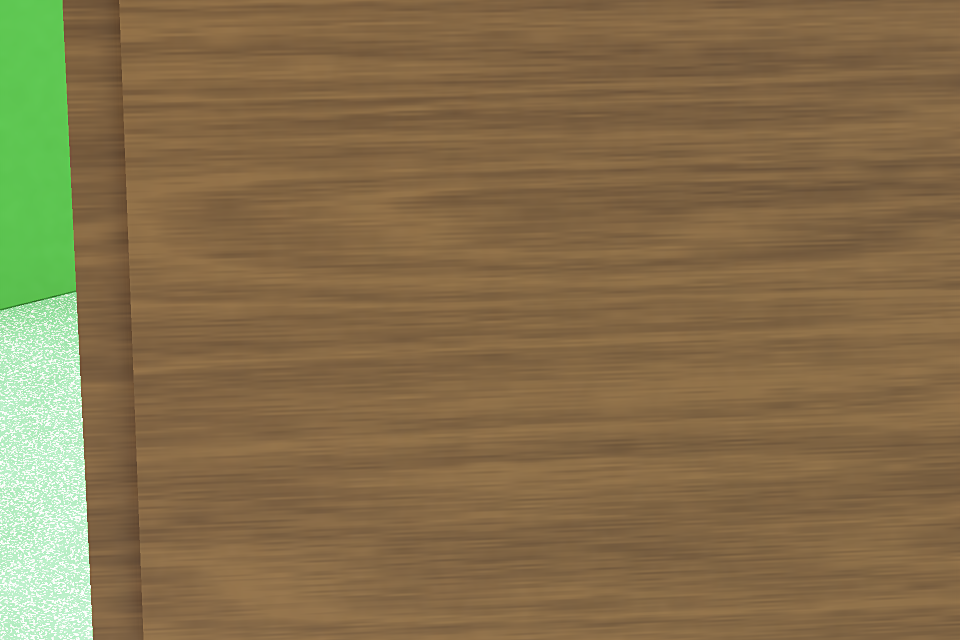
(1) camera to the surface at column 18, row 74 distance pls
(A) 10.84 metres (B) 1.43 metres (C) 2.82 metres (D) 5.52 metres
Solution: (C)
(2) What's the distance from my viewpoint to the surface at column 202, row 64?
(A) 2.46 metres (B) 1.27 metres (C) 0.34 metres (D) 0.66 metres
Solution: (C)
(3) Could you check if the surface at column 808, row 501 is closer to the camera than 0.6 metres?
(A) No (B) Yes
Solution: (B)
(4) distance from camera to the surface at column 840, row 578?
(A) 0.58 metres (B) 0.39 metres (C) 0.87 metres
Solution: (B)
